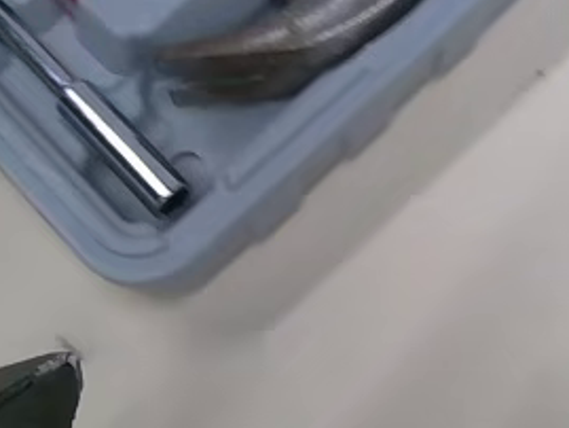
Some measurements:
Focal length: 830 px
Q: What's the camera depth reading for the spot at pixel x=180, y=117?
Options: 0.093 m | 0.175 m
A: 0.175 m
Q: What's the camera depth reading for the spot at pixel x=267, y=189?
Options: 0.539 m | 0.357 m | 0.237 m | 0.157 m
A: 0.157 m
Q: What's the camera depth reading for the spot at pixel x=163, y=295?
Options: 0.088 m | 0.305 m | 0.164 m
A: 0.164 m
Q: What's the camera depth reading for the spot at pixel x=347, y=284?
Options: 0.160 m | 0.331 m
A: 0.160 m
Q: What's the camera depth reading for the spot at pixel x=227, y=225?
Options: 0.075 m | 0.321 m | 0.036 m | 0.155 m
A: 0.155 m
Q: What's the camera depth reading for the spot at pixel x=371, y=333?
Options: 0.073 m | 0.155 m | 0.034 m
A: 0.155 m
